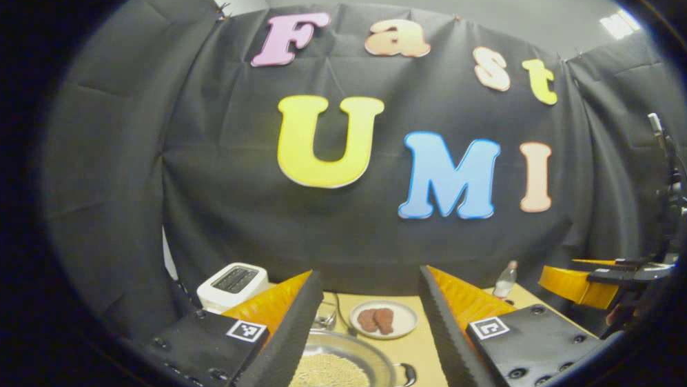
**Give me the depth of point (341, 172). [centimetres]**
73 centimetres

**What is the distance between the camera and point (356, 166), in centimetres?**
73 centimetres

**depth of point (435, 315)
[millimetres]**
92 millimetres

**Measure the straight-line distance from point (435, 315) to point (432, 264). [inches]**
30 inches

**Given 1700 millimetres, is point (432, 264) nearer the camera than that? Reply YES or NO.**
YES

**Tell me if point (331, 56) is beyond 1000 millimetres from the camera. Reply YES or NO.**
NO

